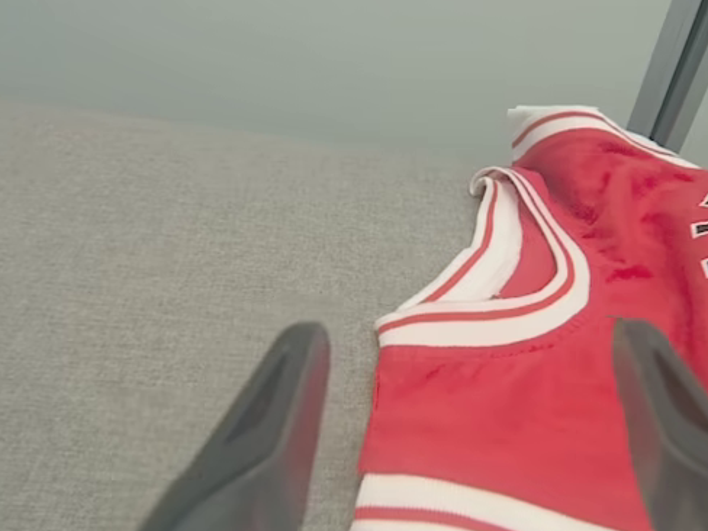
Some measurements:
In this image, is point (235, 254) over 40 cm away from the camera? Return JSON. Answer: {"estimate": false}
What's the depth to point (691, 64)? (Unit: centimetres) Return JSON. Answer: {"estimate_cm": 65.9}
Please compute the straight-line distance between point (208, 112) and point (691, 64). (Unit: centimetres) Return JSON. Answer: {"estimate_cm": 46.2}
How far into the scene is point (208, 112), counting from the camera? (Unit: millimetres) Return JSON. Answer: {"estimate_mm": 685}
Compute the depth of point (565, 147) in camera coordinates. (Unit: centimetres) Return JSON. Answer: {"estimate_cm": 36.2}
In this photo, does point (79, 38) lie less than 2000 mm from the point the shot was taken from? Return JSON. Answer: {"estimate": true}
